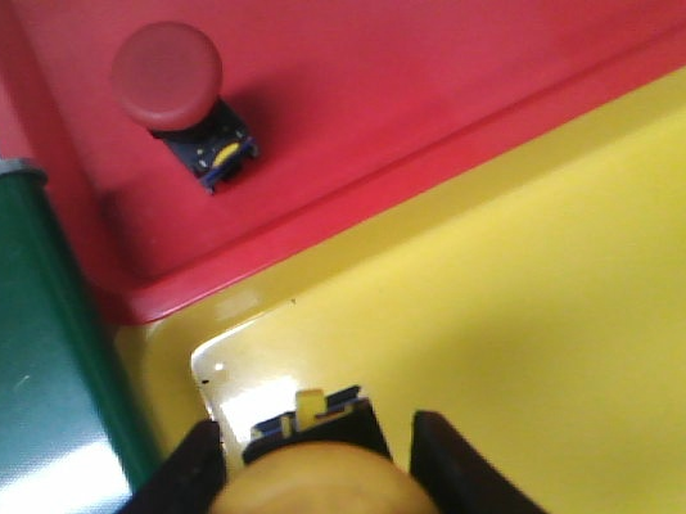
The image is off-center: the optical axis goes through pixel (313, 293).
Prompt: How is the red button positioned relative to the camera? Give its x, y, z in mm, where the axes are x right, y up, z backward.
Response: (-49, 76, -215)

